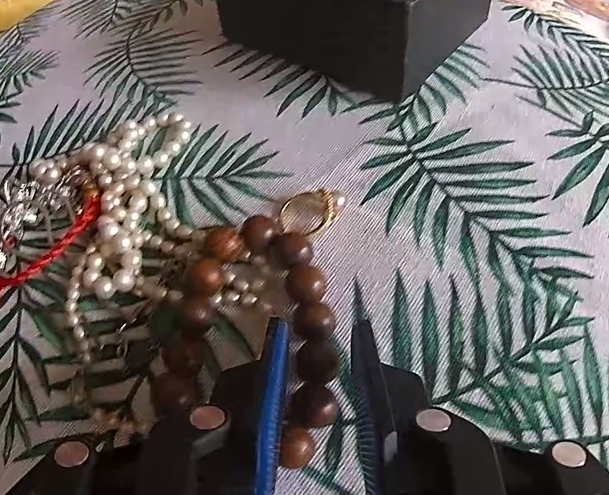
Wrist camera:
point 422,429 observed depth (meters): 0.076
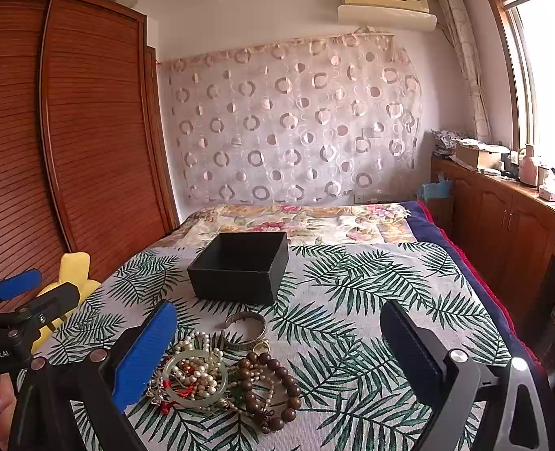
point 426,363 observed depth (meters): 0.062
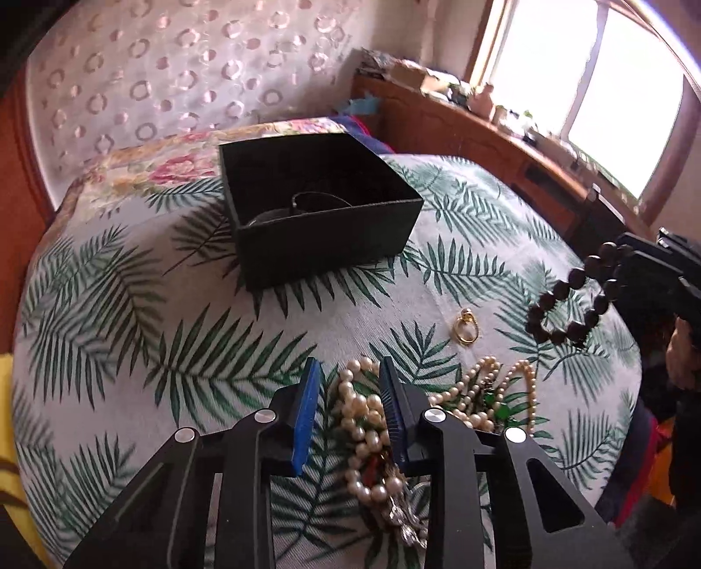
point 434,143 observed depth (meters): 1.368
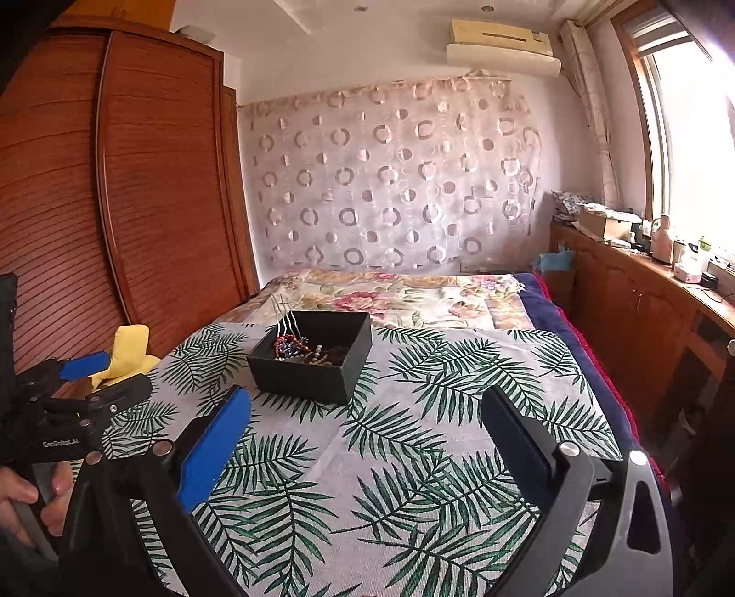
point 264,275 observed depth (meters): 2.457
